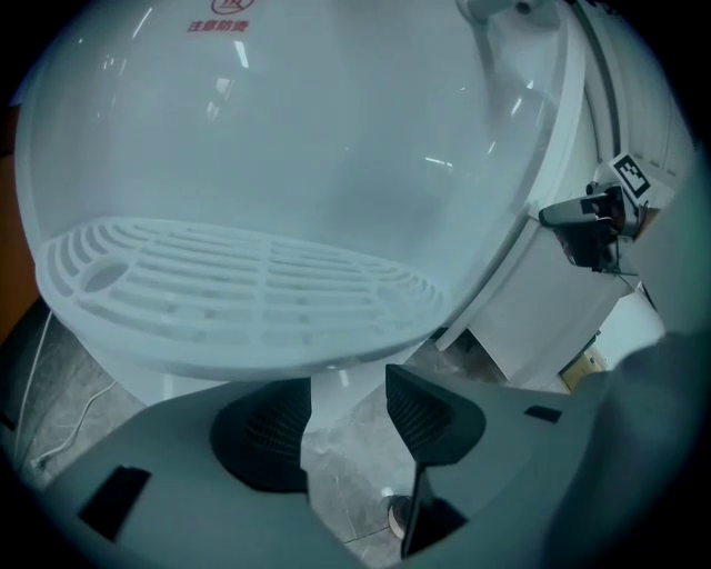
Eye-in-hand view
- Need depth of the spot at (431, 361) from the camera. Report lengths in mm.
- Approximately 686 mm.
- Is distance camera to the spot at (476, 333) smaller than 1000 mm?
- Yep.
- distance from camera to the spot at (430, 359) in mm?
- Approximately 695 mm.
